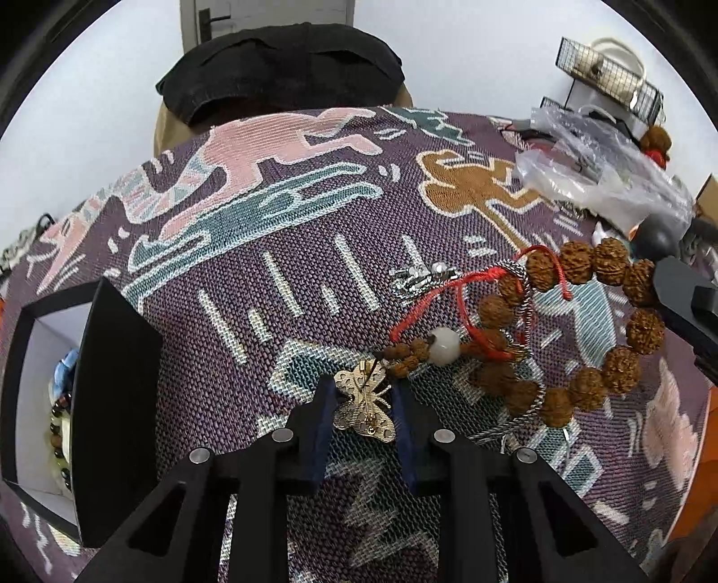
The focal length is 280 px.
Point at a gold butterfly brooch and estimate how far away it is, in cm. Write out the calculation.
Pixel: (364, 405)
Endpoints: (364, 359), (364, 436)
Size in the image = 436 - 359 = 77 px
Physical size: about 3.4 cm
Depth = focal length * physical size / size in the image = 280 * 3.4 / 77 = 12.4 cm
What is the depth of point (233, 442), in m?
0.109
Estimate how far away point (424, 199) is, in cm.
20.8
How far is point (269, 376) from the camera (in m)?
0.128
